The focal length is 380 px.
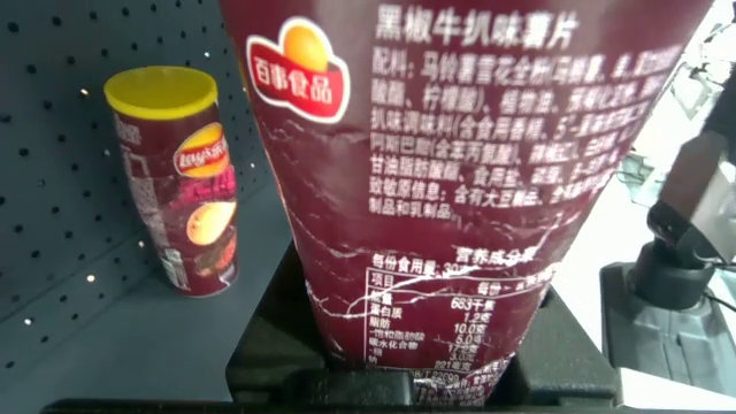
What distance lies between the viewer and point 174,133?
263 millimetres

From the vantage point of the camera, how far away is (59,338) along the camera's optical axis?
31.1 centimetres

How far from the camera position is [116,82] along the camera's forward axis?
257 mm

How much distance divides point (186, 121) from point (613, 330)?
0.51 metres

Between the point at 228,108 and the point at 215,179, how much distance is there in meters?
0.15

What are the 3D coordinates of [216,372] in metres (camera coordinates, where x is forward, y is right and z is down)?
(0.313, -0.128, 0.132)

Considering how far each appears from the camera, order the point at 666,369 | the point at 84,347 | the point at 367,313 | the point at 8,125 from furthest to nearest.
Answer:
the point at 666,369
the point at 84,347
the point at 8,125
the point at 367,313

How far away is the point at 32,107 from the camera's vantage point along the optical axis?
247mm

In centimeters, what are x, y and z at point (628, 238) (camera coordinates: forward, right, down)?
(60.3, 41.0, 4.0)

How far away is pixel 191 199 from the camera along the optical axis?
0.31 metres

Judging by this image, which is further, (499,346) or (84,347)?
(84,347)

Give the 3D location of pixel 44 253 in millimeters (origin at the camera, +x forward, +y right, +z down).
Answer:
(284, -249, 30)

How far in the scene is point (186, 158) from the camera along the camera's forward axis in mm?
281

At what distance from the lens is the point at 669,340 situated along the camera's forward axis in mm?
447

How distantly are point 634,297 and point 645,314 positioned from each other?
0.03 m

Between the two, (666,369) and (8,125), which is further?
(666,369)

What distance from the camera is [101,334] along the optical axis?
327 millimetres

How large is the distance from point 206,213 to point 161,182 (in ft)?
0.15

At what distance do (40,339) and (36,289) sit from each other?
0.05m

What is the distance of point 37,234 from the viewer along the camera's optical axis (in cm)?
27.5

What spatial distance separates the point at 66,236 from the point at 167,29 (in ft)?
0.63

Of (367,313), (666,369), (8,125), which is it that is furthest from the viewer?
(666,369)

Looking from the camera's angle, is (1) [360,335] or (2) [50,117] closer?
(1) [360,335]
